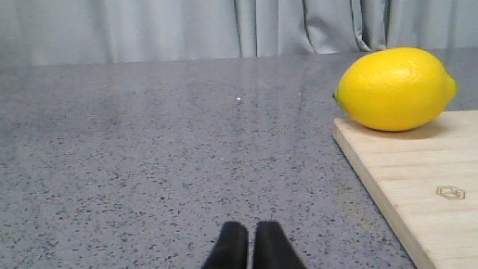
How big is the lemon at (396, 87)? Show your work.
Actual size ≈ 7.5 cm
Edge pixels: (354, 119), (437, 59)
Apparent size = sqrt((437 - 354)^2 + (119 - 59)^2) = 102 px
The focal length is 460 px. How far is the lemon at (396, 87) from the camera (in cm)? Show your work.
Depth = focal length * actual size / apparent size = 460 * 7.5 / 102 = 33.8 cm
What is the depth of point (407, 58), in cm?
34.6
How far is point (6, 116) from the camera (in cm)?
48.3
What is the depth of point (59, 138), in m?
0.426
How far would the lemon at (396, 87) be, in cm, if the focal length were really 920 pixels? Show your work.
Depth = focal length * actual size / apparent size = 920 * 7.5 / 102 = 67.6 cm
